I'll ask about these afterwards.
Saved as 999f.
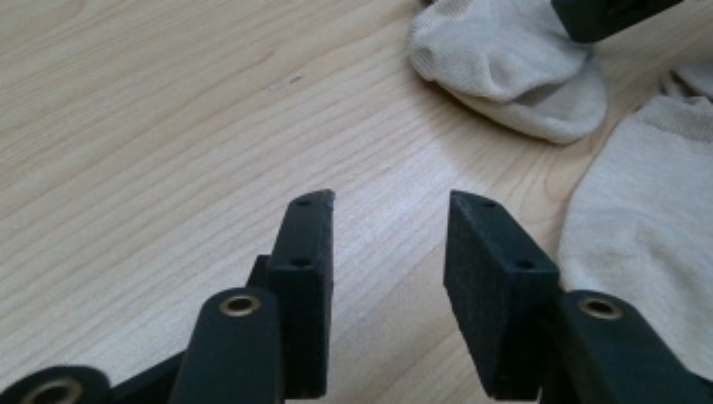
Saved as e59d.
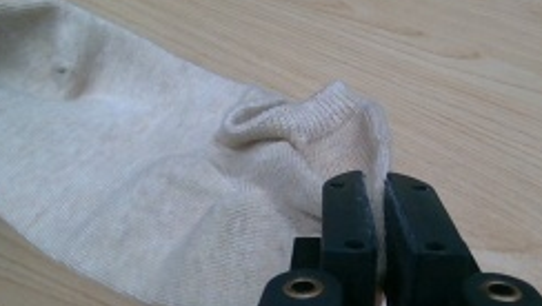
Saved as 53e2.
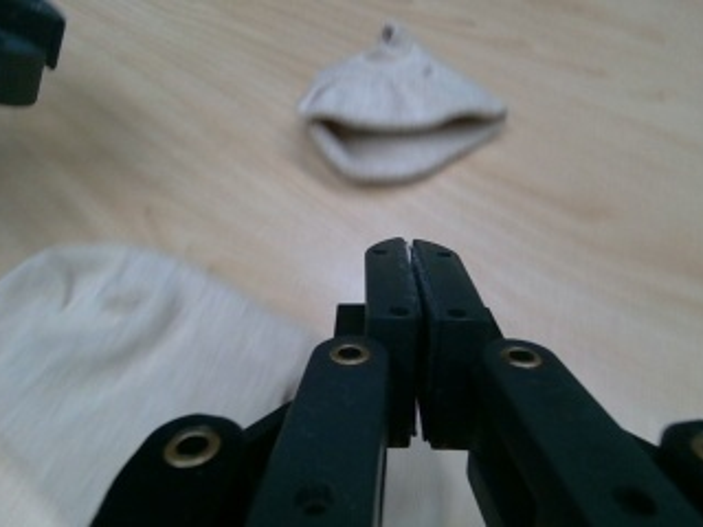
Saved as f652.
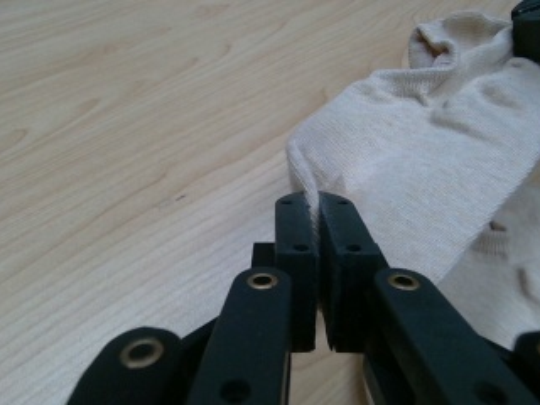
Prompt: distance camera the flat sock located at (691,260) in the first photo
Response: approx. 15.6 centimeters

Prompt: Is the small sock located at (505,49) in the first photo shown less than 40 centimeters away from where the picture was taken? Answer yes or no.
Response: yes

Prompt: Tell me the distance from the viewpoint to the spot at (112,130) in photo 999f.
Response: approx. 18.5 centimeters

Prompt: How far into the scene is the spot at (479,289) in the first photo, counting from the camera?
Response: approx. 8.6 centimeters

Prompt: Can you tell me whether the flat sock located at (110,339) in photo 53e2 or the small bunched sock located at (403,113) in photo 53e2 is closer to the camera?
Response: the flat sock

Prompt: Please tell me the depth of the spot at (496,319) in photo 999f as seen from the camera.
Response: approx. 7.7 centimeters

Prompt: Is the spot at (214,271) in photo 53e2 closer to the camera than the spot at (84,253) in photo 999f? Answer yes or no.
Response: no

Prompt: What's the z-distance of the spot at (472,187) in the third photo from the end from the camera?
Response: approx. 18.3 centimeters

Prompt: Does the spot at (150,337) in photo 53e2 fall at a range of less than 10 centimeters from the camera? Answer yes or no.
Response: no

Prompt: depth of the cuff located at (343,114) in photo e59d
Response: approx. 12.2 centimeters

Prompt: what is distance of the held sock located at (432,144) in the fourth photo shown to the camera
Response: approx. 14.1 centimeters

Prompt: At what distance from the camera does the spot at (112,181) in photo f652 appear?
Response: approx. 21.5 centimeters

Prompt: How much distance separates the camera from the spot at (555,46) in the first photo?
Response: approx. 19.5 centimeters

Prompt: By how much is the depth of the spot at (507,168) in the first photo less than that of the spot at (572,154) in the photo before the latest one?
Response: 3.8 centimeters

